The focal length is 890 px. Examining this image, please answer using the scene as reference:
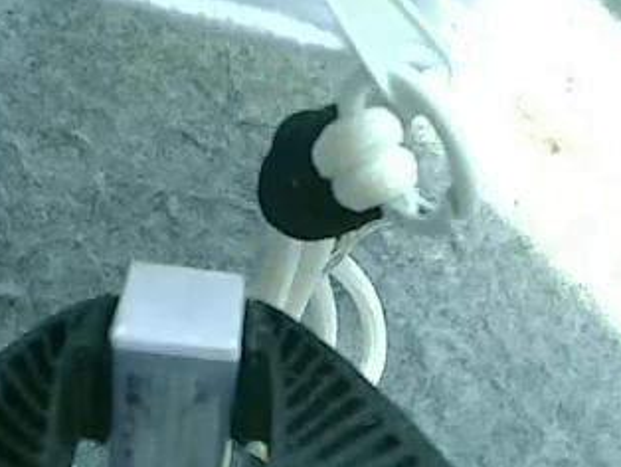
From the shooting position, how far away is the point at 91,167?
11.09 inches

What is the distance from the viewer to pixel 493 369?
294 mm

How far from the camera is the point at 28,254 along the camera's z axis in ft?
0.892

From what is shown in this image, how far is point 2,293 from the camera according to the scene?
0.268 m

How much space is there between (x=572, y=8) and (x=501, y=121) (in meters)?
0.055

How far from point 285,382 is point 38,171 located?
0.189 m

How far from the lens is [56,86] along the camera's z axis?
28.5 cm

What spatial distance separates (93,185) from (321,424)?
194mm

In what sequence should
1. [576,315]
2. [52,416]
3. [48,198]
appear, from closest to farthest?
[52,416], [48,198], [576,315]

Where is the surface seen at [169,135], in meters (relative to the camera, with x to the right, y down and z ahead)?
(-0.046, -0.032, 0.289)

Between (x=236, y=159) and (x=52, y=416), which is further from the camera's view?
(x=236, y=159)

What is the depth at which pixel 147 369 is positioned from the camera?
4.55 inches

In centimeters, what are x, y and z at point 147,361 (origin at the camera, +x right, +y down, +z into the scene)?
(-2.1, 1.6, 11.5)

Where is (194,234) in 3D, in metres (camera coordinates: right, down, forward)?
(-0.037, 0.000, 0.284)

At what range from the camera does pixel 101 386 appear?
0.116 meters

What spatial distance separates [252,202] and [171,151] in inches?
1.24

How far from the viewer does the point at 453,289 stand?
0.976ft

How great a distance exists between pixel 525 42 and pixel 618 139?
0.046m

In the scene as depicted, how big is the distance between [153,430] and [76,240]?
0.544 ft

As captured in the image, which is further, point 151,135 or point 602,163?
point 602,163

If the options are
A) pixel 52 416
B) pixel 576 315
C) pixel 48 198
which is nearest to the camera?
pixel 52 416

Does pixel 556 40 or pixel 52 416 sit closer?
pixel 52 416

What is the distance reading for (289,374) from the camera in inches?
4.48
